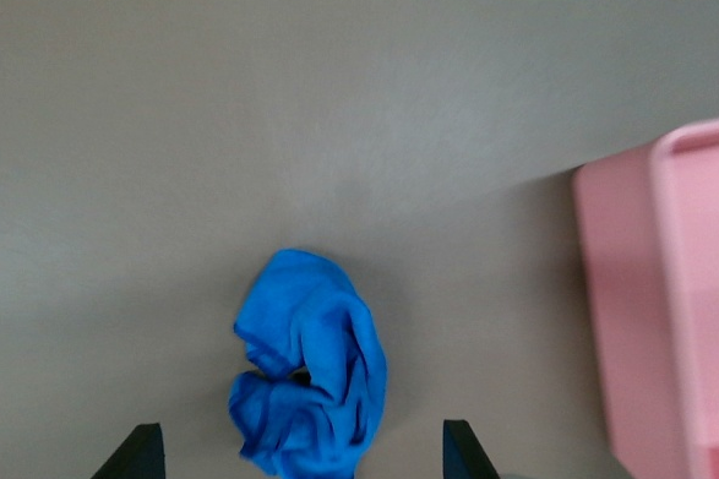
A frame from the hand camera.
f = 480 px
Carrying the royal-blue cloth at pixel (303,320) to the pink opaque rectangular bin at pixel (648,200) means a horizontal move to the right in the frame.
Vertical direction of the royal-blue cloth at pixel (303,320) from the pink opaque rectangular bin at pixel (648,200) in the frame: down
